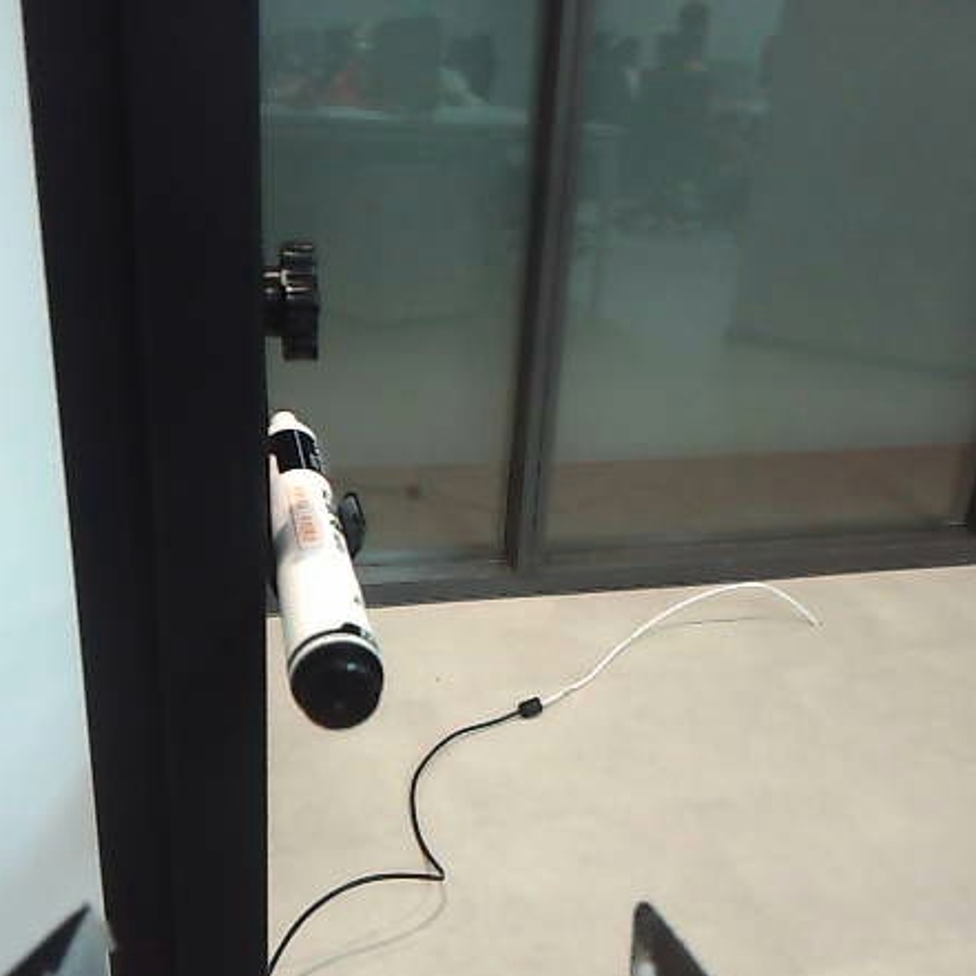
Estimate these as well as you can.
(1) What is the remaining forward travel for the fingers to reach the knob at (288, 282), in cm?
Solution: about 11.6 cm
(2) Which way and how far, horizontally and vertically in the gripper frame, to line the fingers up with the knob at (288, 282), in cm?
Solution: 2.6 cm left, then 2.4 cm up
